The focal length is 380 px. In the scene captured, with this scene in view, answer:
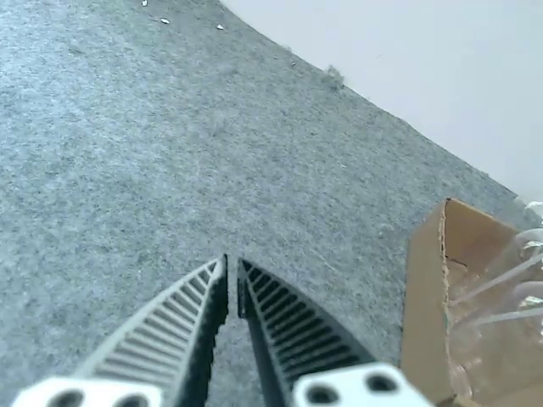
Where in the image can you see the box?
(423, 305)

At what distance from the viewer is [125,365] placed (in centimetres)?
8.8

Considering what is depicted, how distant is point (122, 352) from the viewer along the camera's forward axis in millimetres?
92
